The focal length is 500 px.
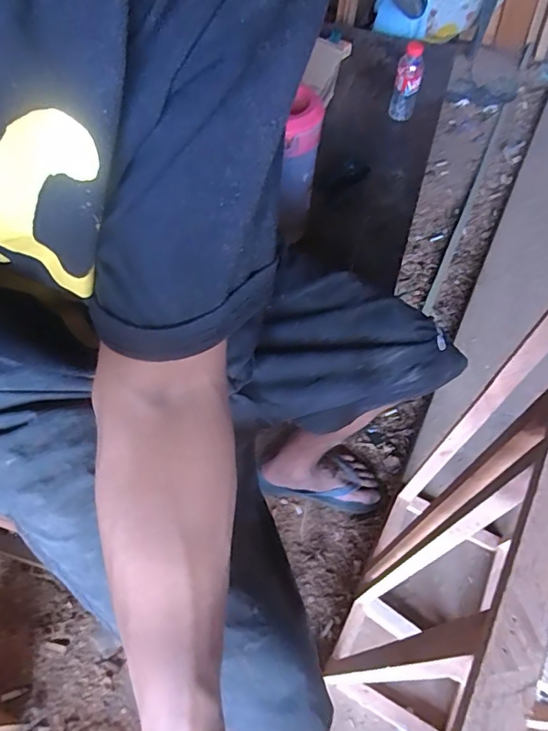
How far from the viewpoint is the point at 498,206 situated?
5.130ft

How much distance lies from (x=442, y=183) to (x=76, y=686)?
161.6cm

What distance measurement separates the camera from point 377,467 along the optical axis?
1058 mm

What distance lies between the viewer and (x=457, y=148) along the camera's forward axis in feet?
5.682

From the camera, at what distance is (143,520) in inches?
10.50

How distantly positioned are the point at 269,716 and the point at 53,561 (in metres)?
0.215

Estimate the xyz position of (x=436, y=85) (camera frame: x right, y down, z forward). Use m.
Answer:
(0.380, -0.652, 1.176)

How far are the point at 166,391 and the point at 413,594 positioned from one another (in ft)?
2.628

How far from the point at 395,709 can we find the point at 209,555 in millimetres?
695

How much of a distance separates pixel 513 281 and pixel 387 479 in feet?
2.597

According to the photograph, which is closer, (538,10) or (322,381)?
(322,381)

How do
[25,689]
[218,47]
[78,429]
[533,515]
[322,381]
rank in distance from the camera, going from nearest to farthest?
[218,47] < [533,515] < [78,429] < [322,381] < [25,689]

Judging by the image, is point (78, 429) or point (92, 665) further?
point (92, 665)

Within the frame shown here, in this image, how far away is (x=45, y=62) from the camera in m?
0.181

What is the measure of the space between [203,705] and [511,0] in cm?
271.8

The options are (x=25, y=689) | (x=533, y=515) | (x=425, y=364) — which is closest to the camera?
(x=533, y=515)

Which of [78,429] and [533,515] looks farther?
[78,429]

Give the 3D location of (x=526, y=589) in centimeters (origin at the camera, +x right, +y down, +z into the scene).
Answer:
(12.7, 11.3, 25.3)

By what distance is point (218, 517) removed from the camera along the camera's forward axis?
28.4cm

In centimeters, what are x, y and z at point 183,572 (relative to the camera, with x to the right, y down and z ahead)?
(-4.9, 11.1, 27.0)

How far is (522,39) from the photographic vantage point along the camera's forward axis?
2.194m

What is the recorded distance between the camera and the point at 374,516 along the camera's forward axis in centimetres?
97.9

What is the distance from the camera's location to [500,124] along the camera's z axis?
73.94 inches
